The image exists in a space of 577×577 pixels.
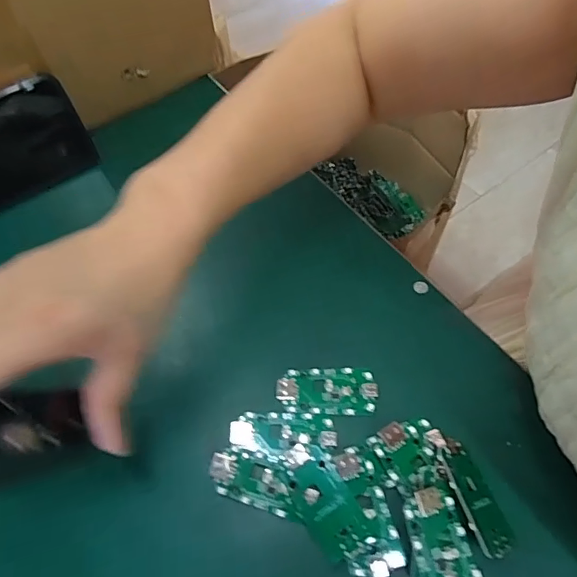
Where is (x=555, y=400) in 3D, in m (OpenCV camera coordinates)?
(0.127, 0.053, 0.226)

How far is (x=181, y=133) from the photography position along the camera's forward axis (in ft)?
1.61

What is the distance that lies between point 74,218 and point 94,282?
261 millimetres

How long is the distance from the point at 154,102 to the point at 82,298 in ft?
1.05

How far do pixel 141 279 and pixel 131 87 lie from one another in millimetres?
289

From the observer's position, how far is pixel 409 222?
959 mm

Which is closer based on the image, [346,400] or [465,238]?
[346,400]

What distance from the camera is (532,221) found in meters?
1.29

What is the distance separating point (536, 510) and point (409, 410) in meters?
0.09

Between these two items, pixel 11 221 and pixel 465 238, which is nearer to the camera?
pixel 11 221

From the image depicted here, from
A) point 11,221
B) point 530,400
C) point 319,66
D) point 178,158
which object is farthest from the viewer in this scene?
point 11,221

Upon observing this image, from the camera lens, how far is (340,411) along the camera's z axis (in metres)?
0.31

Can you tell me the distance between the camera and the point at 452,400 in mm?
311

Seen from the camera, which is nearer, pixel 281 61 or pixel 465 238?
pixel 281 61

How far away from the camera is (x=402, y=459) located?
11.38 inches

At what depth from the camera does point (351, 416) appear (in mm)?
306

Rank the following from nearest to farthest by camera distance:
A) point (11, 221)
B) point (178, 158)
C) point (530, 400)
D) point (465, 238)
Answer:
point (178, 158) → point (530, 400) → point (11, 221) → point (465, 238)

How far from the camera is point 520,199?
4.329ft

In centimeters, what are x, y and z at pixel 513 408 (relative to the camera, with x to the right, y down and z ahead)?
(14.6, 7.8, 30.8)

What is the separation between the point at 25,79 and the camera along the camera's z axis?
37.5cm

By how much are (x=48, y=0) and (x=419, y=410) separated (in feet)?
1.30

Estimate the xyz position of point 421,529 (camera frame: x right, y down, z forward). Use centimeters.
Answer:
(7.3, 13.2, 26.1)

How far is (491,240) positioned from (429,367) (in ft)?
3.52
